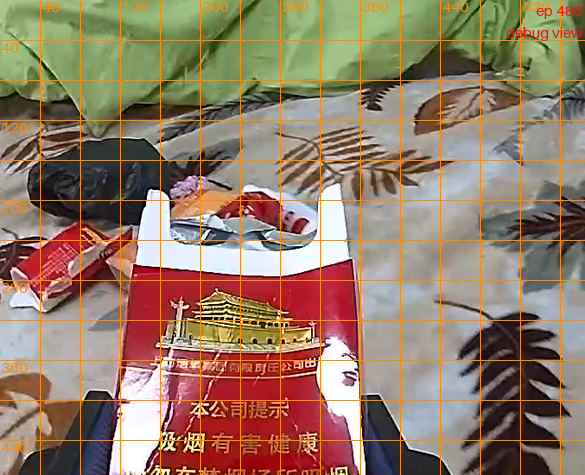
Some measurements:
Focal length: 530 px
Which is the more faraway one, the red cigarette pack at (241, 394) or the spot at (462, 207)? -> the spot at (462, 207)
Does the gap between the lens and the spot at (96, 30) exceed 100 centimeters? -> no
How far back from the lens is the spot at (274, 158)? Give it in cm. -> roughly 50.5 centimeters
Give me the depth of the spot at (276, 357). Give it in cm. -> roughly 11.5 centimeters
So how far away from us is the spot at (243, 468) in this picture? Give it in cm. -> roughly 10.0 centimeters
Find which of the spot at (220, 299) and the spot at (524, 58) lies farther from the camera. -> the spot at (524, 58)
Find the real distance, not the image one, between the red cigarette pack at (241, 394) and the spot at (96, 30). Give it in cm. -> roughly 58.5 centimeters
